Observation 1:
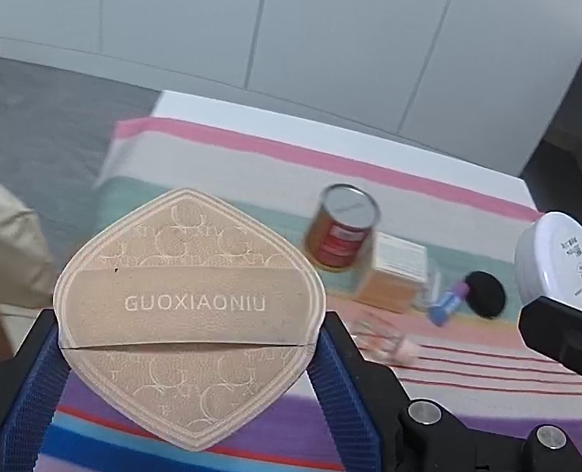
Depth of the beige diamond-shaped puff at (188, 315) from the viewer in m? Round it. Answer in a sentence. It's 0.11m away.
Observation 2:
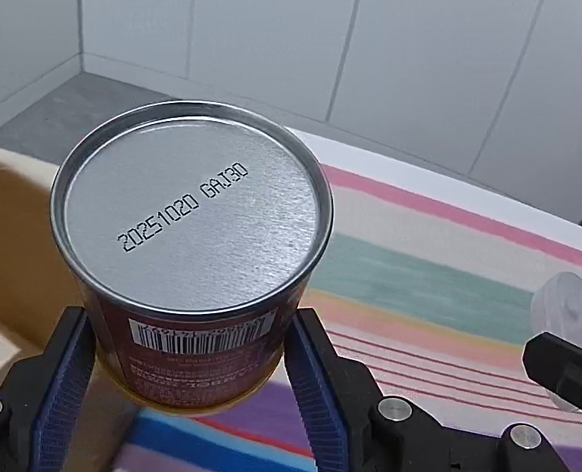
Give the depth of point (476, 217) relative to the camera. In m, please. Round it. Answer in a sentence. Point (476, 217) sits about 0.60m away.
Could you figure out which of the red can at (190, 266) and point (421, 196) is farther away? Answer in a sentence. The more distant is point (421, 196).
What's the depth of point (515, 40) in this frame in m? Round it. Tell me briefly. Maybe 1.05m.
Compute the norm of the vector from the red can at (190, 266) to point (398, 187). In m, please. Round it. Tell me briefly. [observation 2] roughly 0.55m
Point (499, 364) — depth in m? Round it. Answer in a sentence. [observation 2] I'd say 0.44m.
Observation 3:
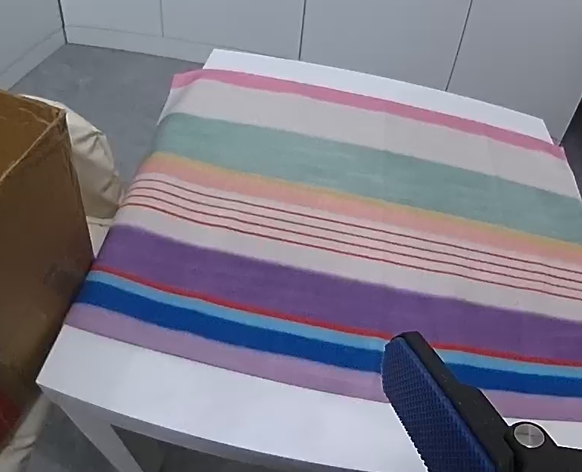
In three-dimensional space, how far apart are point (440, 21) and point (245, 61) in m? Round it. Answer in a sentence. That's roughly 0.81m.
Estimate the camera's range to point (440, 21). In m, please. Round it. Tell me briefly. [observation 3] Roughly 1.18m.
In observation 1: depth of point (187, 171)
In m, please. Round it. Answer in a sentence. It's roughly 0.48m from the lens.
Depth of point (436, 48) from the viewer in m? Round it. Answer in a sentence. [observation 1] I'd say 1.14m.
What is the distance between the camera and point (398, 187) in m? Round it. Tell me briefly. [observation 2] 0.60m.
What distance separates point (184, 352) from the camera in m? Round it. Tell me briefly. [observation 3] Close to 0.36m.
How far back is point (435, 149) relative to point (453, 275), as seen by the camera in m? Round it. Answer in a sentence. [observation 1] I'd say 0.89m.
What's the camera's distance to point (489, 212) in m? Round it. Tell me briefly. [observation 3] 0.51m or so.
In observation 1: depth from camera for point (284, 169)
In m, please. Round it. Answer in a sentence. The depth is 0.52m.
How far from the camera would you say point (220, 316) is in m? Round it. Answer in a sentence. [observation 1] That's 0.11m.
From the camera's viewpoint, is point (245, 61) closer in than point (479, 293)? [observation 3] No
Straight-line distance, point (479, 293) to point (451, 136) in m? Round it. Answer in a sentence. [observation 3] I'd say 0.25m.
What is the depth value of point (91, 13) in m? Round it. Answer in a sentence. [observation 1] The depth is 1.17m.
